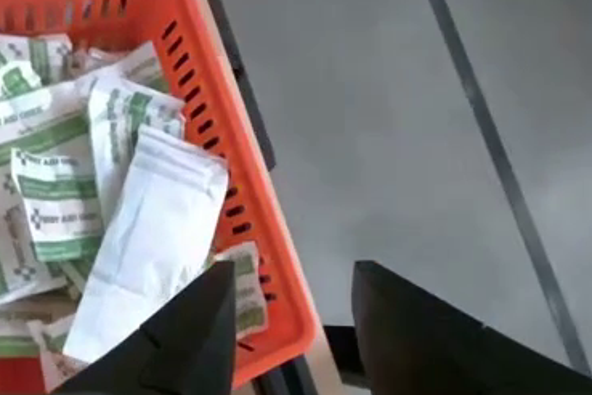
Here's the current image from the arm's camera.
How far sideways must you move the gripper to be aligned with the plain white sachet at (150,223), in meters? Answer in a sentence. Lining my fingers up with the plain white sachet at (150,223) takes a sideways move of 0.043 m left.
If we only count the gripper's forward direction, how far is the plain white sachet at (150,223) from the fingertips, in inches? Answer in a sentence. The fingertips would draw level with the plain white sachet at (150,223) after a forward move of 2.2 in.
